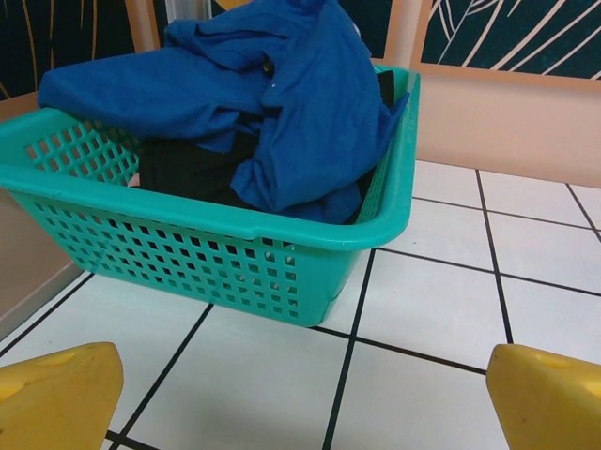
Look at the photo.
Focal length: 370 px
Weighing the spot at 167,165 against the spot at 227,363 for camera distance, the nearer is the spot at 227,363.
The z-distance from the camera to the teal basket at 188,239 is 199 mm.
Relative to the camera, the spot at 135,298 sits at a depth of 263 mm.
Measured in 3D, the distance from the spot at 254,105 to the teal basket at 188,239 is 141 mm.
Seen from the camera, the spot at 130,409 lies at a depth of 197 mm.
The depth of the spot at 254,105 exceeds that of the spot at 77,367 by 215 mm.
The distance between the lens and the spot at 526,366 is 80 mm.
